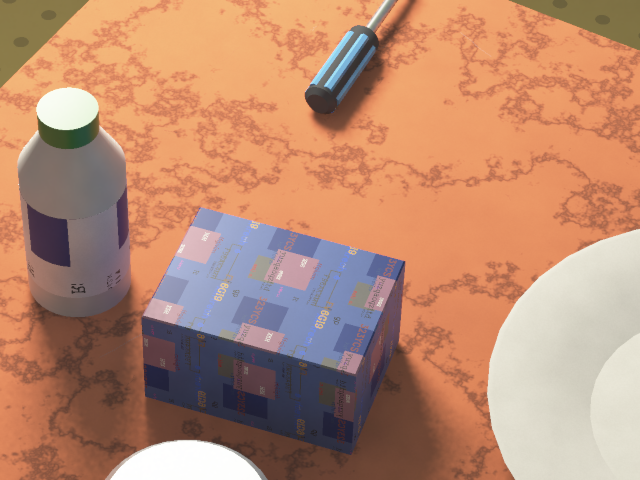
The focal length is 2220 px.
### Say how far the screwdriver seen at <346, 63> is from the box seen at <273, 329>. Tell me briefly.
Best guess: 24.4 centimetres.

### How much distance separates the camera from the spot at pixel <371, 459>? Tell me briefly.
Looks like 109.1 centimetres.

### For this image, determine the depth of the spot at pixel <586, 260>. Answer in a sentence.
It's about 116.3 centimetres away.

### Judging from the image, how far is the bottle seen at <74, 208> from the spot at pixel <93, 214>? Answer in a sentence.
My estimate is 1.1 centimetres.

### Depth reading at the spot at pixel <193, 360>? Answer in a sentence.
The camera is 108.0 centimetres from the spot at pixel <193, 360>.

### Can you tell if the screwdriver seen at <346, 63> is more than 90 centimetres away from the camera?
yes

